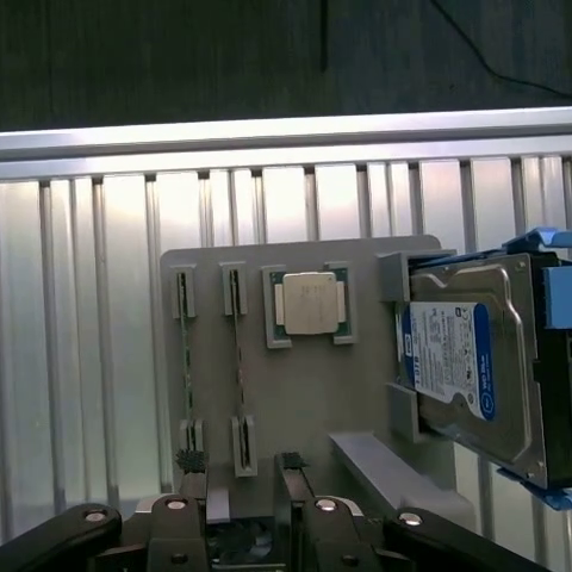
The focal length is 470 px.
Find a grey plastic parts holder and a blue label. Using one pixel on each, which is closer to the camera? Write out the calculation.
Grey plastic parts holder: pixel (362, 411), depth: about 34.3 cm
Blue label: pixel (464, 358), depth: about 25.0 cm
Depths: 25.0 < 34.3
Answer: blue label
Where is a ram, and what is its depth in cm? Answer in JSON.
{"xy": [186, 370], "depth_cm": 33.8}
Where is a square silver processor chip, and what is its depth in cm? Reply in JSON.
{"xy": [309, 304], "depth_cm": 33.0}
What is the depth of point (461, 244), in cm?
35.4
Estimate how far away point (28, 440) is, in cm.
34.5
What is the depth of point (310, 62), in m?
1.230
